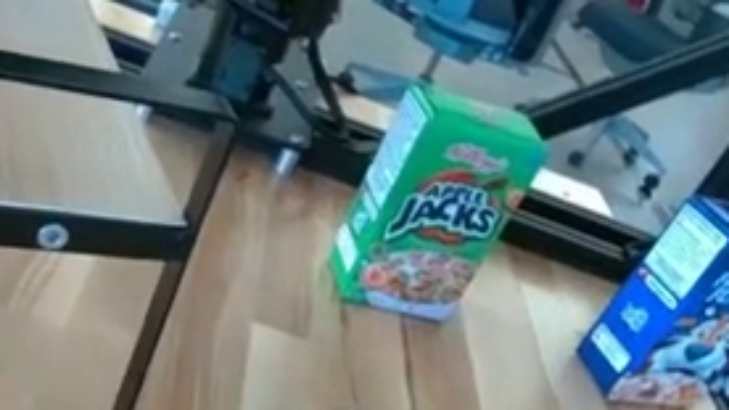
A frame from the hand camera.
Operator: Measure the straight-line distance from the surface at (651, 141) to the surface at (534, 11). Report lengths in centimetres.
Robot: about 123.2 centimetres
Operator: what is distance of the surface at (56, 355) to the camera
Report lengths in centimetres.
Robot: about 36.1 centimetres
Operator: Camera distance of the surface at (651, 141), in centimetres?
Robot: about 387.2 centimetres
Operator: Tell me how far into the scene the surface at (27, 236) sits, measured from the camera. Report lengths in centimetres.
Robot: about 19.4 centimetres
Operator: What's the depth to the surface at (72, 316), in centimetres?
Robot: about 38.8 centimetres
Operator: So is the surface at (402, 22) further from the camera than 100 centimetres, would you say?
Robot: yep
